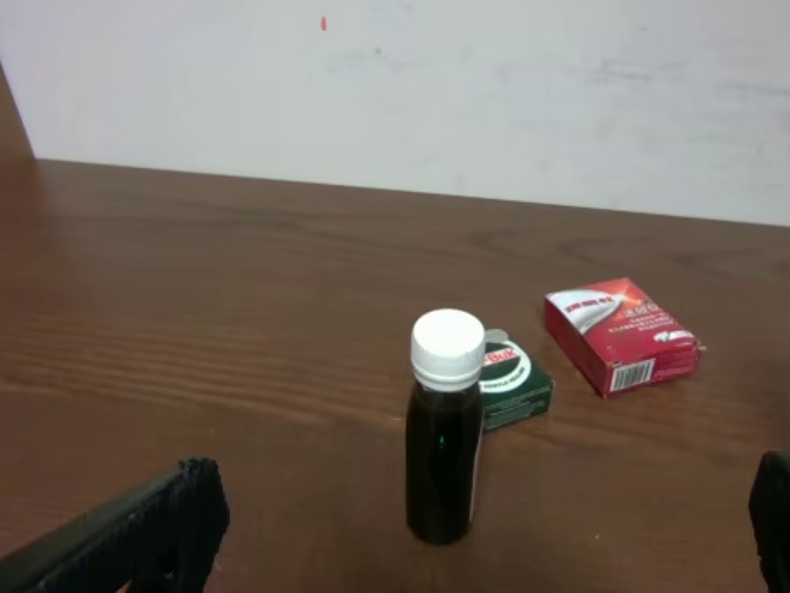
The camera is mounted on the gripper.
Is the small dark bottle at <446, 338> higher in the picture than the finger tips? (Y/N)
Y

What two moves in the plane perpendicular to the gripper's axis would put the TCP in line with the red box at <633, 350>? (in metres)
0.10 to the right; 0.12 down

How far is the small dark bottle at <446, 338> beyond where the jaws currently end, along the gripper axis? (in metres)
0.11

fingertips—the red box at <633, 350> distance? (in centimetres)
27

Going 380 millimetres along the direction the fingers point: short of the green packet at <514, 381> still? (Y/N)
N

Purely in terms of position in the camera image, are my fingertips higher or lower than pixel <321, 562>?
higher

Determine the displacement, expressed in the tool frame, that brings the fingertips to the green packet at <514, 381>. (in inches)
1 to the right; 5 down; 8 forward

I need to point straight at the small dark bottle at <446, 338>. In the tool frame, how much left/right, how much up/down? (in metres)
0.01 to the left; 0.04 down

